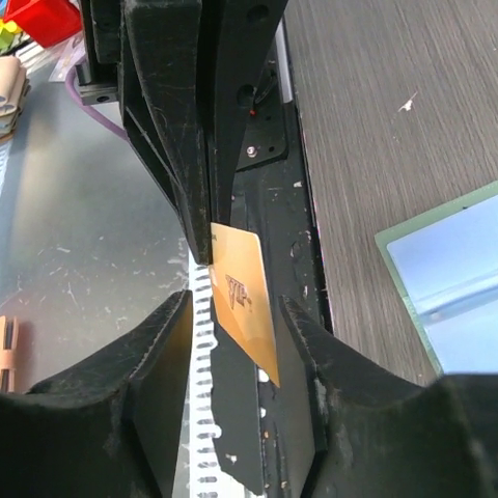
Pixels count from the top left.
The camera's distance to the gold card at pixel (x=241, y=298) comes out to 6.9 inches.
